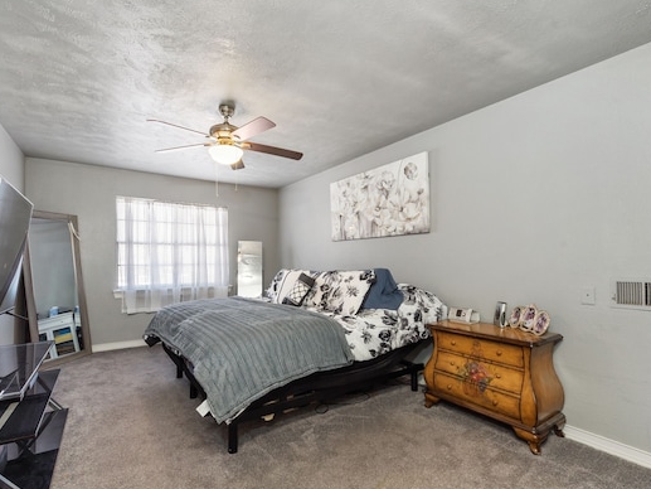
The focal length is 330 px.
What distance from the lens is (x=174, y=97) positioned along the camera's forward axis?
2482 mm

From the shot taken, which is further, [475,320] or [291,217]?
[291,217]

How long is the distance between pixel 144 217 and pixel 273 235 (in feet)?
6.85

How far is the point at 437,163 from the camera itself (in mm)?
3269

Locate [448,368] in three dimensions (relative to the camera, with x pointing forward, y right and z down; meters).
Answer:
(2.63, 0.95, 0.97)

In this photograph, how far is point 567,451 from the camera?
2.16m

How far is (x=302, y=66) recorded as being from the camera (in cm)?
219

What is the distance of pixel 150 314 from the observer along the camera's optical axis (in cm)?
457

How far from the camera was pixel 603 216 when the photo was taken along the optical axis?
227cm

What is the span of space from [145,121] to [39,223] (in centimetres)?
215

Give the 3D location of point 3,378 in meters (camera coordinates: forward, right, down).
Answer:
(1.54, -1.61, 0.67)

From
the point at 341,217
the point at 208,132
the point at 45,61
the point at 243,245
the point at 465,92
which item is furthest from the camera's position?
the point at 243,245

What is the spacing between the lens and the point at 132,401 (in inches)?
107

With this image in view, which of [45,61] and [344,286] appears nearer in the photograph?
[45,61]

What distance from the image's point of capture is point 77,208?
4080 mm

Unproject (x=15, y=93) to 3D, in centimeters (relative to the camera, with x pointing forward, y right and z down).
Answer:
(237, -234, -113)

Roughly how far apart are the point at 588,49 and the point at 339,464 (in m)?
2.92

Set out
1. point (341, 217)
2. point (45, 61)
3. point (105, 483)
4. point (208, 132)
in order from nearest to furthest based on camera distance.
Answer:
point (105, 483), point (45, 61), point (208, 132), point (341, 217)

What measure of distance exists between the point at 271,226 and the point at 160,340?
3.03 meters

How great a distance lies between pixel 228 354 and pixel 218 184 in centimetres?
377

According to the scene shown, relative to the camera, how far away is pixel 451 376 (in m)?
2.60

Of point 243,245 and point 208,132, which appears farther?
point 243,245

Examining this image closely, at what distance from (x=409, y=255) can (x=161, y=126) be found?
2.73 m
